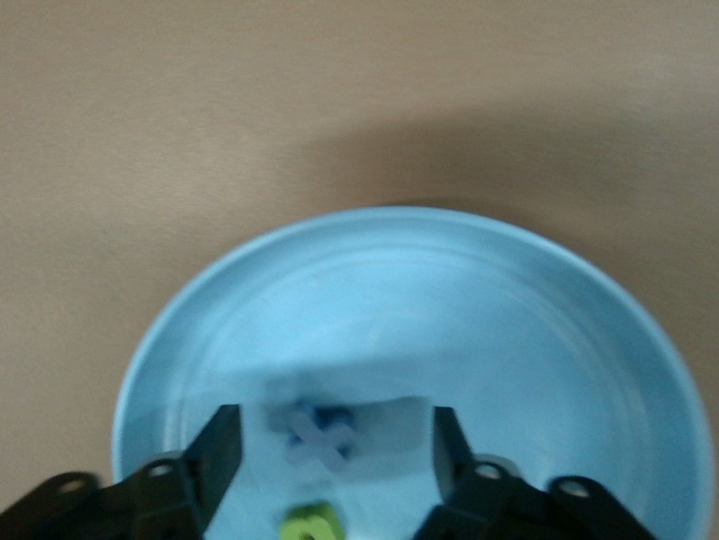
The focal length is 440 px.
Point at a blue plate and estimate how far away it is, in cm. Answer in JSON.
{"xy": [385, 314], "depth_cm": 15.6}
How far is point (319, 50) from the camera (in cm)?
14.3
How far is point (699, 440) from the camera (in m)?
0.134
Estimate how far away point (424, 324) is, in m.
0.156
